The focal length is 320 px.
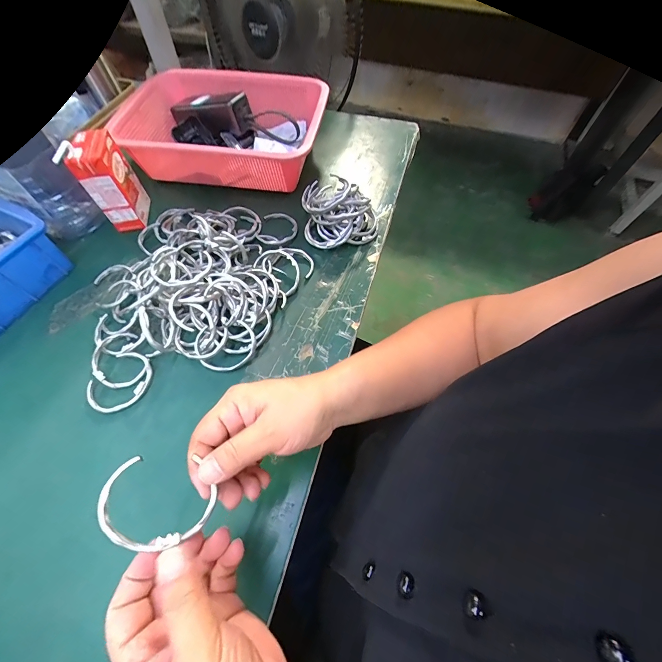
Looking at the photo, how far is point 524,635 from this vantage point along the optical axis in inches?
5.22

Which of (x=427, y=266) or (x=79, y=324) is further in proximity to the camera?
(x=427, y=266)

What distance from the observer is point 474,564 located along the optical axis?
0.513 feet

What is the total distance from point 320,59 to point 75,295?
615 millimetres

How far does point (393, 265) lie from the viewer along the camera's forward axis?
4.236 ft

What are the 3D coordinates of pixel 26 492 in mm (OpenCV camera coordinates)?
(-277, 146, 290)

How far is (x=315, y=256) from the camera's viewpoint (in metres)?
0.434

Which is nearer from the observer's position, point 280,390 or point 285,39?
point 280,390

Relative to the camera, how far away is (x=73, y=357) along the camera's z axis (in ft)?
1.183

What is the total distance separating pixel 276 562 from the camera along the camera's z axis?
0.879 feet

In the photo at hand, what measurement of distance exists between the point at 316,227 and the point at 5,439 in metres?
0.413

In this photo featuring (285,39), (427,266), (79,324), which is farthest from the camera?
(427,266)

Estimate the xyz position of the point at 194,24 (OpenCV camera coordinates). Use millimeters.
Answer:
(-541, -1219, 1268)

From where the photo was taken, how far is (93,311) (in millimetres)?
390

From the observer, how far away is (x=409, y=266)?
52.25 inches

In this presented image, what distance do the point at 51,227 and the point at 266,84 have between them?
1.276ft

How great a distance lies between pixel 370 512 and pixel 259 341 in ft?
0.665

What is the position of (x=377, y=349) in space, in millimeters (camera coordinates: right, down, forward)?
(42, 17, 292)

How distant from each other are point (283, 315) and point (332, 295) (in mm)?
67

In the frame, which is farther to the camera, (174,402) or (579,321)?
(174,402)

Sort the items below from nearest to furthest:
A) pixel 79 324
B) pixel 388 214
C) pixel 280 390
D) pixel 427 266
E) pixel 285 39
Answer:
pixel 280 390
pixel 79 324
pixel 388 214
pixel 285 39
pixel 427 266

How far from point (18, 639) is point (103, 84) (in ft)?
2.352

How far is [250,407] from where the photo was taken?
22.5 centimetres
